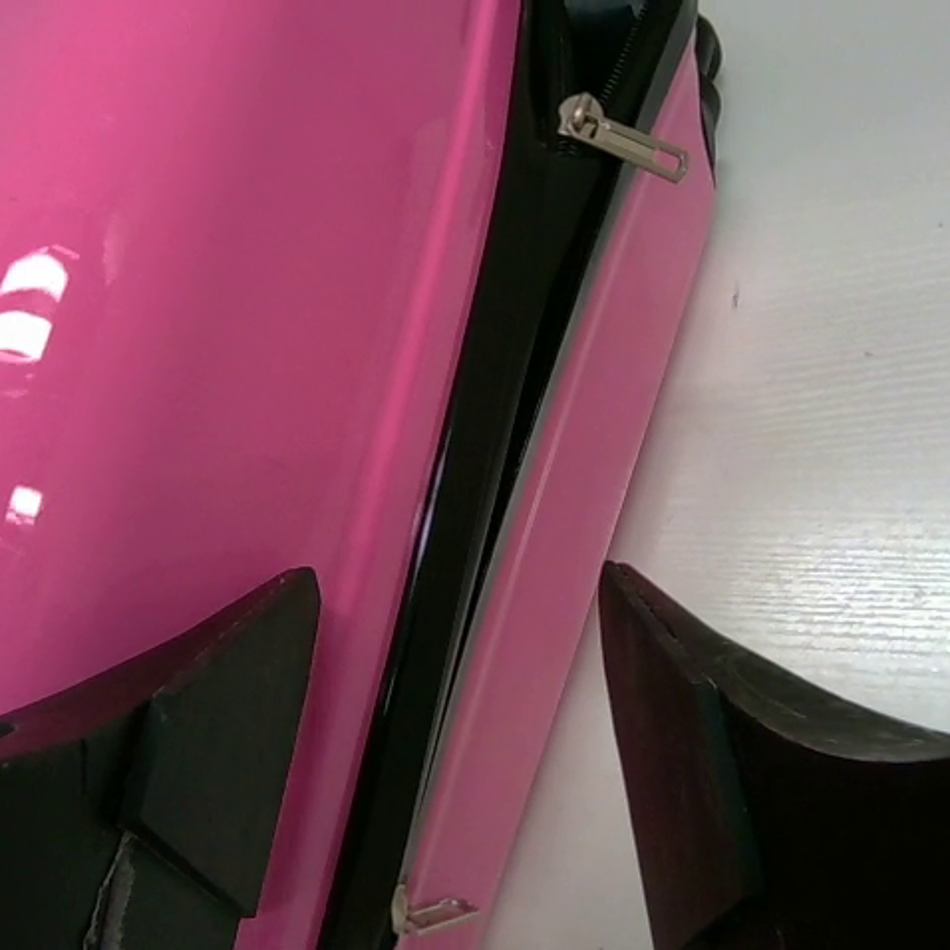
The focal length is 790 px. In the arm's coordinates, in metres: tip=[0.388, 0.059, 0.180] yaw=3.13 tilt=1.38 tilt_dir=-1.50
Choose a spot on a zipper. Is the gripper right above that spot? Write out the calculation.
Zipper: at (585, 124)
Spot straight below the gripper: (646, 723)
Offset right in the image ≈ 0.036 m (measured parallel to the ground, though from here the point appears left of the landing spot)
Offset up in the image ≈ 0.106 m
Image right, in the arm's axes = (cos(yaw), sin(yaw)) = (cos(3.13), sin(3.13)) = (-1.000, 0.012)
Image up, in the arm's axes = (-sin(yaw), cos(yaw)) = (-0.012, -1.000)
Move = offset right × image right + offset up × image up = 0.036 × (-1.000, 0.012) + 0.106 × (-0.012, -1.000) = (-0.037, -0.106) m
New position = tip + move = (0.388, 0.059) + (-0.037, -0.106) = (0.351, -0.047) m
Length of the move = √((-0.037)² + (-0.106)²) = 0.112 m
Lined up (within 0.02 m)? 0.112 ≥ 0.02, so no
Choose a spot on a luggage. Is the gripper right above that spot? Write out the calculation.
Luggage: at (231, 297)
Spot straight below the gripper: (646, 723)
Offset right in the image ≈ -0.020 m
Offset up in the image ≈ 0.041 m
Image right, in the arm's axes = (cos(yaw), sin(yaw)) = (cos(3.13), sin(3.13)) = (-1.000, 0.012)
Image up, in the arm's axes = (-sin(yaw), cos(yaw)) = (-0.012, -1.000)
Move = offset right × image right + offset up × image up = -0.020 × (-1.000, 0.012) + 0.041 × (-0.012, -1.000) = (0.020, -0.041) m
New position = tip + move = (0.388, 0.059) + (0.020, -0.041) = (0.408, 0.018) m
Length of the move = √(0.020² + (-0.041)²) = 0.046 m
Lined up (within 0.02 m)? 0.046 ≥ 0.02, so no
